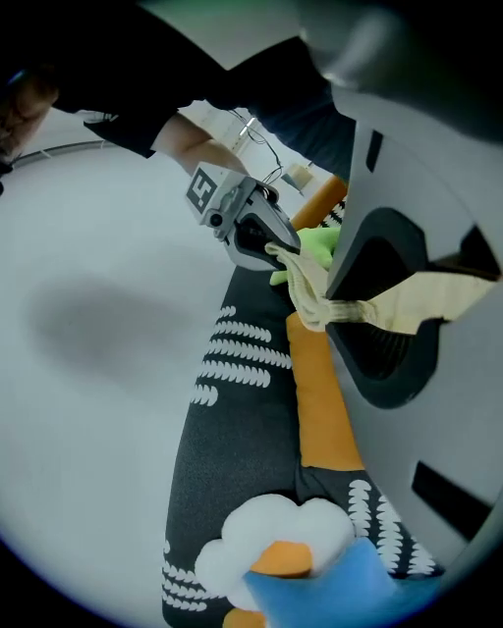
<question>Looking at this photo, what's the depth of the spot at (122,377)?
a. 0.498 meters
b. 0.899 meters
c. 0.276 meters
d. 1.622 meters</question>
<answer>c</answer>
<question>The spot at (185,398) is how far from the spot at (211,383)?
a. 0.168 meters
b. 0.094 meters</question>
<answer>b</answer>
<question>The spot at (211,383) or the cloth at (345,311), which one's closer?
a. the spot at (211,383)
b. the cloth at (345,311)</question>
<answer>b</answer>
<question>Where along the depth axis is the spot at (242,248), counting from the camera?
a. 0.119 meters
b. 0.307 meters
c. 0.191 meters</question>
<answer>c</answer>
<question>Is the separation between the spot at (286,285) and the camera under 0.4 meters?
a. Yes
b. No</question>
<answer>b</answer>
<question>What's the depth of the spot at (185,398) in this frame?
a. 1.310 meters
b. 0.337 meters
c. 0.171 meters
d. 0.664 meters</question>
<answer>b</answer>
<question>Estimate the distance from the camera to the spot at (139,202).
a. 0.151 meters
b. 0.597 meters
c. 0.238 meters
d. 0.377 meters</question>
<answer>b</answer>
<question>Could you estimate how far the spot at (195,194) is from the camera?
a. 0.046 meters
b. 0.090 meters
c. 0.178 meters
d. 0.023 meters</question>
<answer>c</answer>
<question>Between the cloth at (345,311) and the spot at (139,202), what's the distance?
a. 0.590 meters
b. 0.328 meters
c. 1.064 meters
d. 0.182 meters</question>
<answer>c</answer>
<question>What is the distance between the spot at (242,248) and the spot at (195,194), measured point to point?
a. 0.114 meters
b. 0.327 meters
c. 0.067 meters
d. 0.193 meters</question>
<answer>a</answer>
